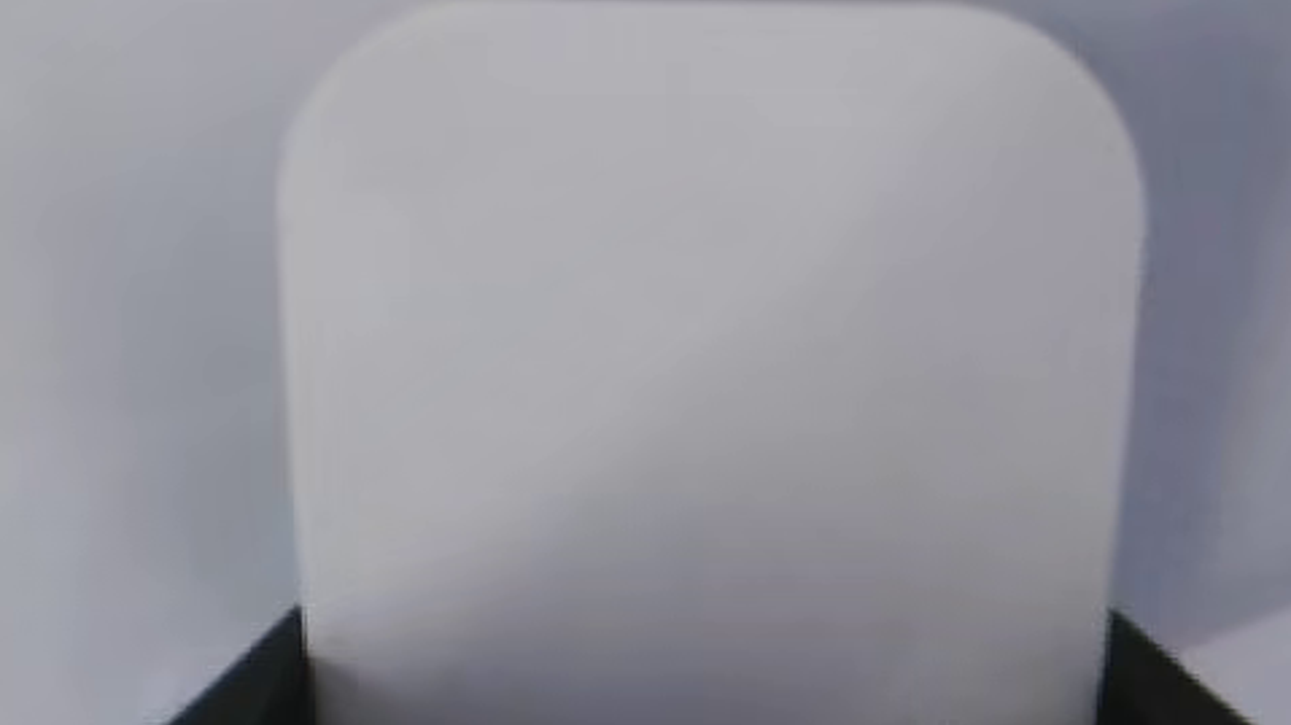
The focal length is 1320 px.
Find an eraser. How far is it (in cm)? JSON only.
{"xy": [704, 424], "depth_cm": 9.8}
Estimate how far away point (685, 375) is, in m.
0.097
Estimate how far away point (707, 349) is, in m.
0.097
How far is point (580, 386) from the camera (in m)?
0.097
